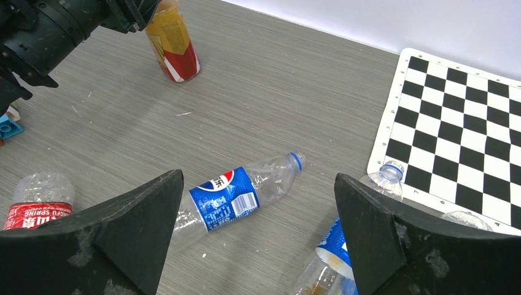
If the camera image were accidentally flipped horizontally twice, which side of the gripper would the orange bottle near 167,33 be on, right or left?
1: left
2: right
1
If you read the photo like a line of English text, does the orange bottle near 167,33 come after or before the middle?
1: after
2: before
2
